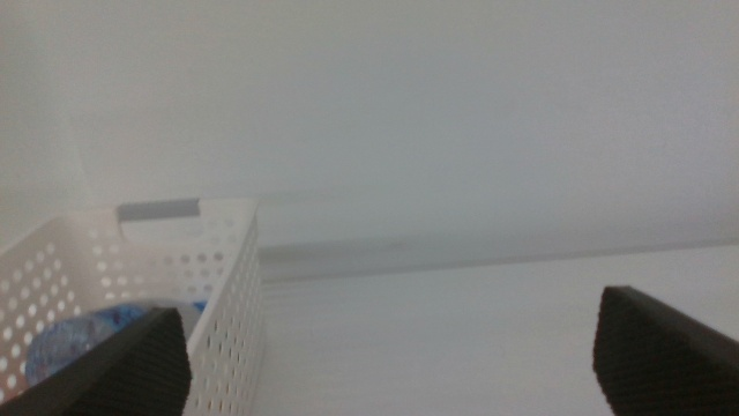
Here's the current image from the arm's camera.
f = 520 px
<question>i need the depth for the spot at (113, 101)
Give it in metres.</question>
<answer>roughly 0.564 m</answer>
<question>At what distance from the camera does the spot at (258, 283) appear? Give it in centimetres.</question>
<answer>roughly 46.2 cm</answer>
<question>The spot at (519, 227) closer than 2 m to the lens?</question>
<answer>yes</answer>
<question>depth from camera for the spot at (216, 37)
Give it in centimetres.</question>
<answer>roughly 54.2 cm</answer>
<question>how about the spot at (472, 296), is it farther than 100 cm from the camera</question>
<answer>no</answer>
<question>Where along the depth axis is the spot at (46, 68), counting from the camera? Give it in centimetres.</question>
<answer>roughly 54.4 cm</answer>
